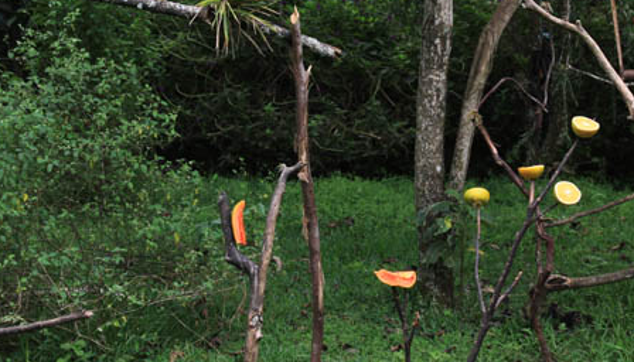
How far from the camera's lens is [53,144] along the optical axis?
16.1 ft

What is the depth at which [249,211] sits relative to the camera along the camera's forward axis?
5761 mm

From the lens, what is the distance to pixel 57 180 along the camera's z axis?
498 centimetres

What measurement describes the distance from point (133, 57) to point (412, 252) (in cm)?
297

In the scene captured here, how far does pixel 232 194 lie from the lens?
8115 mm

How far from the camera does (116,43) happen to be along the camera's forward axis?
7948 mm

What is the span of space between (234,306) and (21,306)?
1182mm

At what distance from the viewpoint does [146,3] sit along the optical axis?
3.84 metres

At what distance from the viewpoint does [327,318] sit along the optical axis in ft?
18.0

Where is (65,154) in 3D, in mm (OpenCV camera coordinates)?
(-1243, -130, 4931)

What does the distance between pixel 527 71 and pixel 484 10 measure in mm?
708

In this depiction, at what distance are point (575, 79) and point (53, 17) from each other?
4.37 m

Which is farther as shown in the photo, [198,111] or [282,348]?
[198,111]

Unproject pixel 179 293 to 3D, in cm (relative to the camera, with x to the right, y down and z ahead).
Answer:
(-66, 54, 479)

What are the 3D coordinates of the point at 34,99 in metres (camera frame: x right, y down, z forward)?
(-1.49, -0.43, 5.25)

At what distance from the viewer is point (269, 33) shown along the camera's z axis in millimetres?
4580

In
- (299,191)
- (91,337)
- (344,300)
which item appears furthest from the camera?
(299,191)

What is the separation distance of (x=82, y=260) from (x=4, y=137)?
29.8 inches

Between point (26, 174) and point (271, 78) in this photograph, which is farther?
point (271, 78)

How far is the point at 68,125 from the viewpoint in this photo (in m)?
5.06

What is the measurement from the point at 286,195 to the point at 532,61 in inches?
92.7

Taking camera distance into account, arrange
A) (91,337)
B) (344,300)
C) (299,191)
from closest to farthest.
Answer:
1. (91,337)
2. (344,300)
3. (299,191)

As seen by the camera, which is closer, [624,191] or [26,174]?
[26,174]
